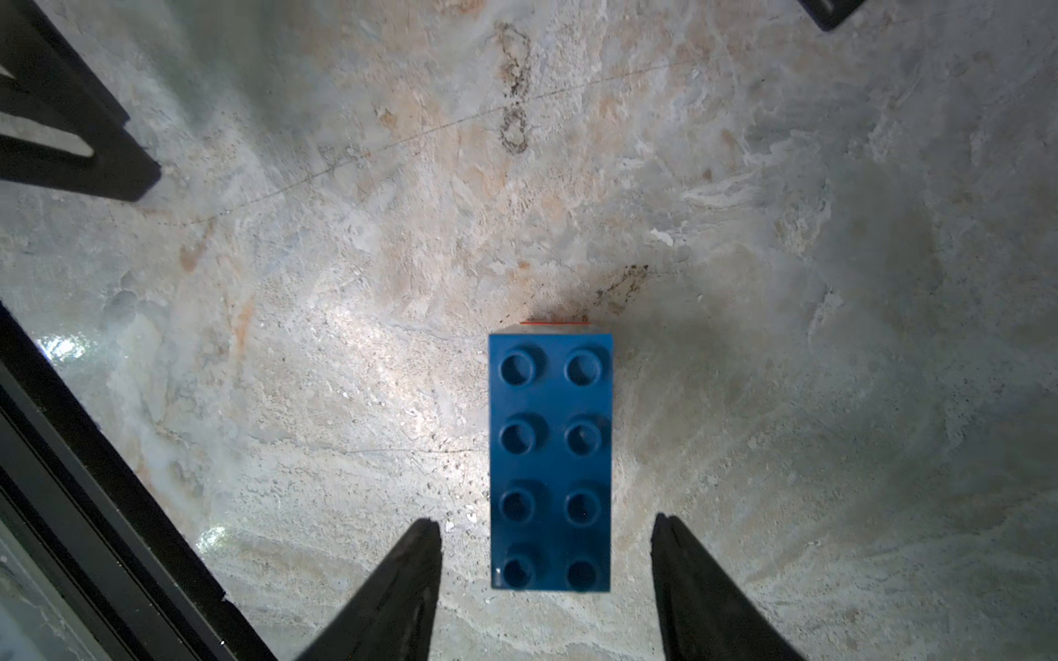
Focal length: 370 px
<question>narrower than 2 inches, the dark-blue studded plastic brick? Return JSON.</question>
<answer>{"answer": true}</answer>
